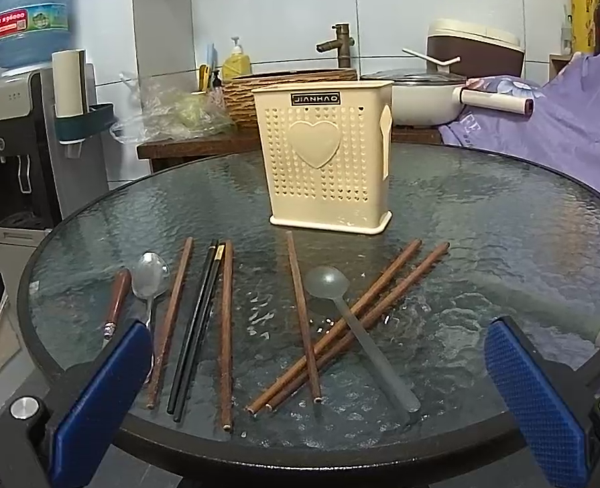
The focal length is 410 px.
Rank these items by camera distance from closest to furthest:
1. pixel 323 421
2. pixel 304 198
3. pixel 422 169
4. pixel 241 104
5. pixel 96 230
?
pixel 323 421 < pixel 304 198 < pixel 96 230 < pixel 422 169 < pixel 241 104

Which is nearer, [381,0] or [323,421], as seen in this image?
[323,421]

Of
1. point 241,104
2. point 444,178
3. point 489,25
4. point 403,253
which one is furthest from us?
point 489,25

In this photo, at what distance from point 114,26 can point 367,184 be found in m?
0.99

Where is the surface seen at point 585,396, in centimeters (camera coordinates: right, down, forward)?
(5.9, 3.4, 6.8)

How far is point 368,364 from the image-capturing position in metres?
0.26

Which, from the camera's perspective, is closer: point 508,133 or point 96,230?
point 96,230

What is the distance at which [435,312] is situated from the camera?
0.988 ft

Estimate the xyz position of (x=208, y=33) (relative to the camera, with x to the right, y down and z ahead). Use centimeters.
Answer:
(-34.0, -74.8, 132.4)

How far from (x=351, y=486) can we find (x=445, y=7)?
141.4 cm

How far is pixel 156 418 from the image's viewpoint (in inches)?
8.78

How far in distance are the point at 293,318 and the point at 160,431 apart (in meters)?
0.14

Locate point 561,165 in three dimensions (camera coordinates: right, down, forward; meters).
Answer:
(0.537, -0.150, 0.714)

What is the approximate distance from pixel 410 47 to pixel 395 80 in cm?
43.8

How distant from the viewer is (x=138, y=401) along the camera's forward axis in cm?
23.5

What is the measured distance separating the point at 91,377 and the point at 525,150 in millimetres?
916

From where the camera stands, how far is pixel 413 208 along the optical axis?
0.50m

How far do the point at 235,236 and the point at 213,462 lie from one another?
11.82 inches

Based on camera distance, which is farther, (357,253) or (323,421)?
(357,253)

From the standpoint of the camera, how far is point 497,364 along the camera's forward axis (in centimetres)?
10.0

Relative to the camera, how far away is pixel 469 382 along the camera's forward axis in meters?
0.23

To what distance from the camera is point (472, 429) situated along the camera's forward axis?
192mm

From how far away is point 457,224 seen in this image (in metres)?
0.44
